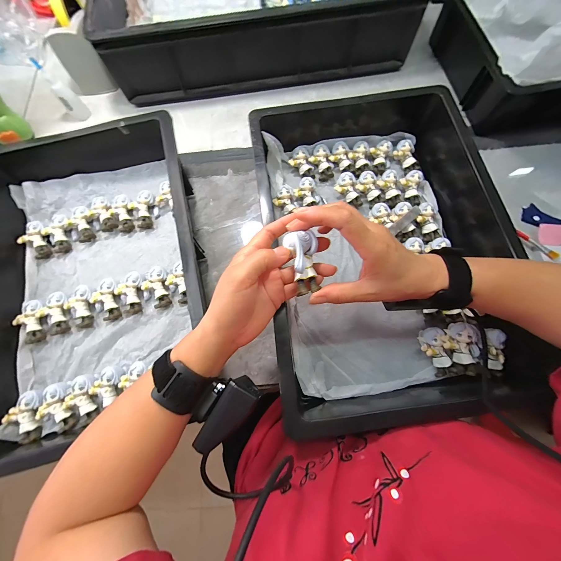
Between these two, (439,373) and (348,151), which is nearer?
(439,373)

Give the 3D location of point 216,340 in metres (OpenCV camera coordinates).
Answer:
(-0.055, 0.052, 0.209)

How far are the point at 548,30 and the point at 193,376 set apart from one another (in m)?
0.752

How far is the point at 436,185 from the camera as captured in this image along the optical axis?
1.317ft

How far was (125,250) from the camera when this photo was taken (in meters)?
0.398

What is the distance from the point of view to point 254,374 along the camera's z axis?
1.125ft

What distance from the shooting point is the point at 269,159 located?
1.365 feet

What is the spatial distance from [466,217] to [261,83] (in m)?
0.468

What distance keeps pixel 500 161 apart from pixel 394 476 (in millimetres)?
500

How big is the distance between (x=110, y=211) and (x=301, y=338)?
37.0 cm

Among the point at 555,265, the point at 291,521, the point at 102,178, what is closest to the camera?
the point at 291,521

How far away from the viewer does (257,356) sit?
35.3cm

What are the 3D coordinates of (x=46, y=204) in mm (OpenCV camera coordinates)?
(-399, -129, 412)

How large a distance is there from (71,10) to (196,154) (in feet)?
1.213

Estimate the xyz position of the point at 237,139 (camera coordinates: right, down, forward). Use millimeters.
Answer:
(-83, -271, 466)

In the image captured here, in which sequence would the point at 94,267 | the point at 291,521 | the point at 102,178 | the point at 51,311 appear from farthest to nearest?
the point at 102,178, the point at 94,267, the point at 51,311, the point at 291,521

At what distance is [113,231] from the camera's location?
40.2 cm

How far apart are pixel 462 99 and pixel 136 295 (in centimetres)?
64.5

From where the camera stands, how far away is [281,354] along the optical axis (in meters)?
0.262

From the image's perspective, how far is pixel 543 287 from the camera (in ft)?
0.710

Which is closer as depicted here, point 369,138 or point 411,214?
point 411,214

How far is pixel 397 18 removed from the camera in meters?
0.418

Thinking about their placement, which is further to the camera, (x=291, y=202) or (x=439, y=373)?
(x=291, y=202)
